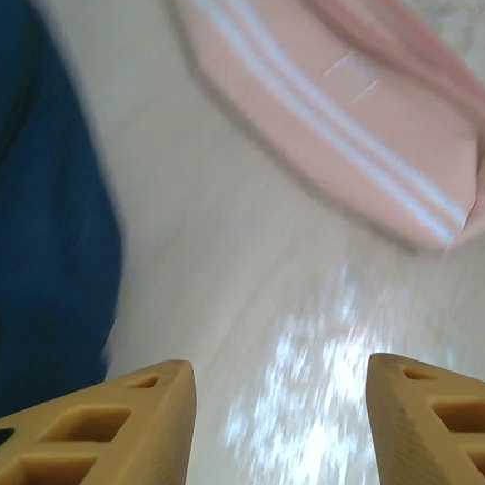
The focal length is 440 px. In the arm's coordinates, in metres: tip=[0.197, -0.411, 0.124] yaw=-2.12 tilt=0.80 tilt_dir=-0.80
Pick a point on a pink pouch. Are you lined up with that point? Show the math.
Pink pouch: pixel (356, 109)
Going straight down, the gripper lands at: (215, 365)
Offset right in the picture ≈ 0.072 m
Offset up in the picture ≈ 0.137 m
Picture right, in the arm's axes = (cos(yaw), sin(yaw)) = (cos(-2.12), sin(-2.12)) = (-0.522, -0.853)
Picture up, in the arm's axes = (-sin(yaw), cos(yaw)) = (0.853, -0.522)
Move = offset right × picture right + offset up × picture up = 0.072 × (-0.522, -0.853) + 0.137 × (0.853, -0.522) = (0.079, -0.133) m
New position = tip + move = (0.197, -0.411) + (0.079, -0.133) = (0.276, -0.544) m
Length of the move = √(0.079² + (-0.133)²) = 0.155 m
Lined up (within 0.02 m)? 0.155 ≥ 0.02, so no
